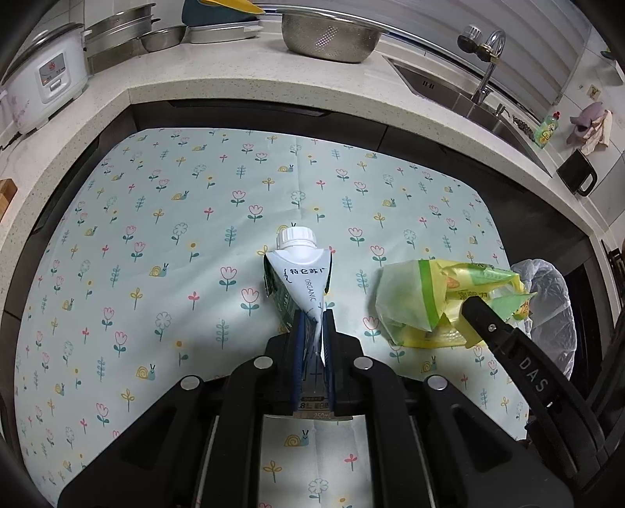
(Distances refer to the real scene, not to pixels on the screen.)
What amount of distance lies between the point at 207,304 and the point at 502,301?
24.6 centimetres

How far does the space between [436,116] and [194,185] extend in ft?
1.345

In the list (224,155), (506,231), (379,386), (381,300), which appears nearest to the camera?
(379,386)

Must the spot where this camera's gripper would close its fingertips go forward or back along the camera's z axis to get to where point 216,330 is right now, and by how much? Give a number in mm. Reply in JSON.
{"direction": "forward", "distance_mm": 51}

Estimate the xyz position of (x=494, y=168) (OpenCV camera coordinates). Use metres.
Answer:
(0.384, -0.181, 0.380)

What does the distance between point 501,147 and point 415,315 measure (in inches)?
19.43

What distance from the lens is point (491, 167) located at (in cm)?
38.0

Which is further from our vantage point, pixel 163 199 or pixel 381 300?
pixel 163 199

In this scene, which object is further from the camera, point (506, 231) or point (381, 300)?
point (506, 231)

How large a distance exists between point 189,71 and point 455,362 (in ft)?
1.936

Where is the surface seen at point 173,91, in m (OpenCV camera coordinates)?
(-0.244, -0.284, 0.295)

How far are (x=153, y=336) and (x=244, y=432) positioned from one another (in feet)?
0.578

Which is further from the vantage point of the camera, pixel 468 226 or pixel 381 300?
pixel 468 226

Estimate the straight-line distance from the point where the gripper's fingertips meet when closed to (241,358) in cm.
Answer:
8.6

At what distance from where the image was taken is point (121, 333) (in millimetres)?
160

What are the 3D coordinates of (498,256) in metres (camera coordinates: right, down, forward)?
(0.277, 0.003, 0.283)

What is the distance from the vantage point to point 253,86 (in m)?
0.306

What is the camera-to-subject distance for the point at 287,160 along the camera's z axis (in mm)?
300

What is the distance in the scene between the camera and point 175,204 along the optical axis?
0.785ft

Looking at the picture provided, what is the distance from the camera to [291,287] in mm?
133

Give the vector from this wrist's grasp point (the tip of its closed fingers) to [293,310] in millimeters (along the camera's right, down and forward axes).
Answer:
(-11, -3, 3)

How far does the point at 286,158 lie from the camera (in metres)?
0.302

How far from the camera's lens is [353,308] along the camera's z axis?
210 mm

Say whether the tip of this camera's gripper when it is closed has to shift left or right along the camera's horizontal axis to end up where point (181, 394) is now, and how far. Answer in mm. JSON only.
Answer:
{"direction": "left", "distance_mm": 39}

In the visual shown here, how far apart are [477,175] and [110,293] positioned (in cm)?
64.5

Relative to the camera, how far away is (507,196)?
450 millimetres

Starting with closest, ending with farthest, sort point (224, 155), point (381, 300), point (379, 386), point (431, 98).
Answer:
1. point (379, 386)
2. point (381, 300)
3. point (224, 155)
4. point (431, 98)
